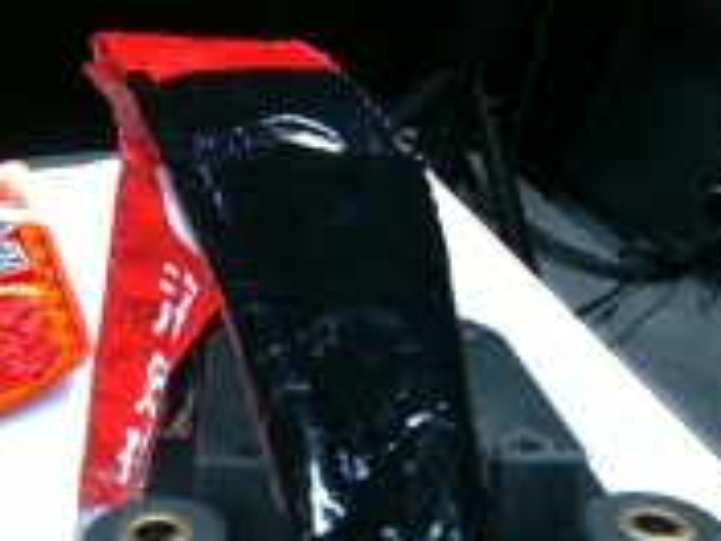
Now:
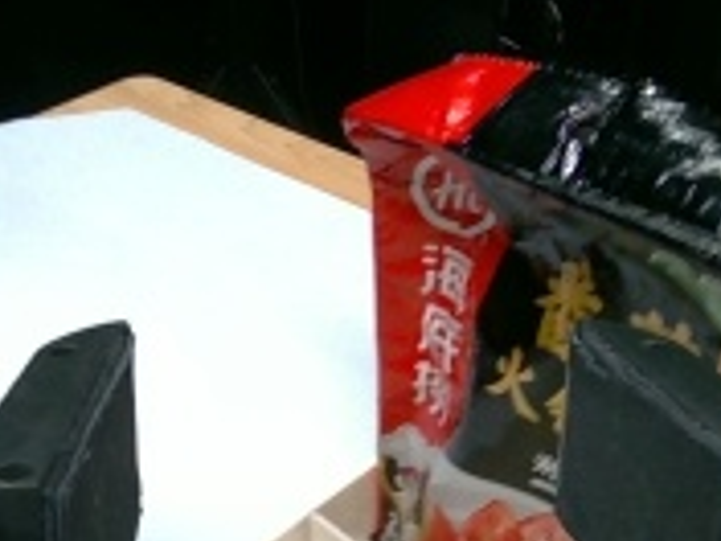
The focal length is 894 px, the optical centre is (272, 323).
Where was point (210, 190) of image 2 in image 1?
hidden
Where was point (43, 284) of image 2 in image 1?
hidden
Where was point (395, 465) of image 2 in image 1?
out of view
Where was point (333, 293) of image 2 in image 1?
hidden
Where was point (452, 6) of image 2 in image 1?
[707, 86]
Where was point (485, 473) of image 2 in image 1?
out of view
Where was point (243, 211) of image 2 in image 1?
hidden
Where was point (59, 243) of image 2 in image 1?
hidden
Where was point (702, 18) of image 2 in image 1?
out of view
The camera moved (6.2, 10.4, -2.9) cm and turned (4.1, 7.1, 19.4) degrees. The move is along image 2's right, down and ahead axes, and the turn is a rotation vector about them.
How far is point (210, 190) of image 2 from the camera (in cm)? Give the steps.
Match in image 1: hidden, so can't triangulate
Estimated depth ≈ 58.7 cm
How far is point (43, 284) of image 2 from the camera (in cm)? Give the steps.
Match in image 1: hidden, so can't triangulate
Estimated depth ≈ 51.0 cm
